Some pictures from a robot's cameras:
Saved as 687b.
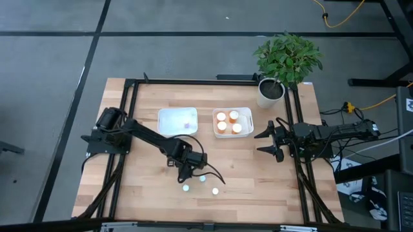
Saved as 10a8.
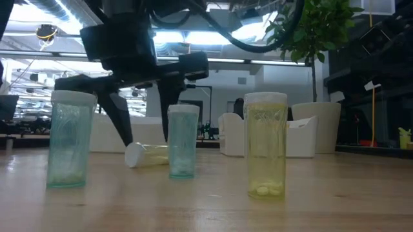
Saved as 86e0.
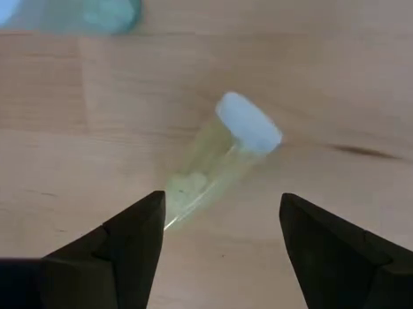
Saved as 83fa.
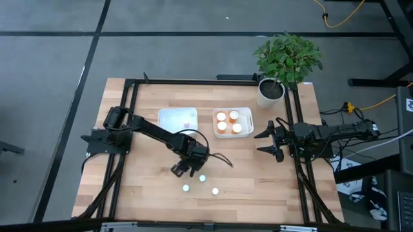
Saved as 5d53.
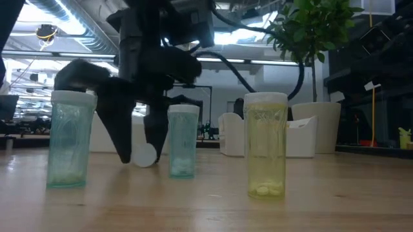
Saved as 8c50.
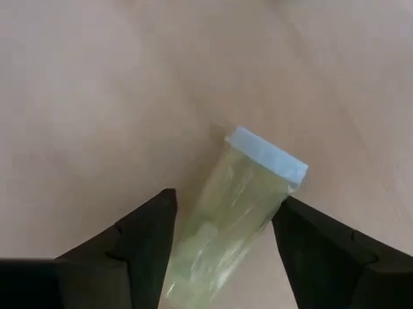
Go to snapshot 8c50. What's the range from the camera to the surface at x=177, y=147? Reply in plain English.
The surface at x=177, y=147 sits about 10.1cm away.
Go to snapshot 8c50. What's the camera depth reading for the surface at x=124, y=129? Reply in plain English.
Looks like 9.8cm.
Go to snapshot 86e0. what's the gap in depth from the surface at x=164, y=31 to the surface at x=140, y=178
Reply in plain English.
2.5cm farther.
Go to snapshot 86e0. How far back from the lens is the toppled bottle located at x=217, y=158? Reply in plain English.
The toppled bottle located at x=217, y=158 sits about 12.6cm away.
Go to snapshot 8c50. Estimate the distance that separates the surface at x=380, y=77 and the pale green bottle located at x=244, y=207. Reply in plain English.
About 6.5cm.
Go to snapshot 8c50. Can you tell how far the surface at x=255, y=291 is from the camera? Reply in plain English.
Approximately 11.2cm.
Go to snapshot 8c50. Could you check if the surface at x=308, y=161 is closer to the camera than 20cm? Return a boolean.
True
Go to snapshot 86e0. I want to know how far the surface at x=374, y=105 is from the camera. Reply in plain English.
Its depth is about 10.5cm.
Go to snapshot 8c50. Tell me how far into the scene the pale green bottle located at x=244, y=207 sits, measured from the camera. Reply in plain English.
About 10.1cm.
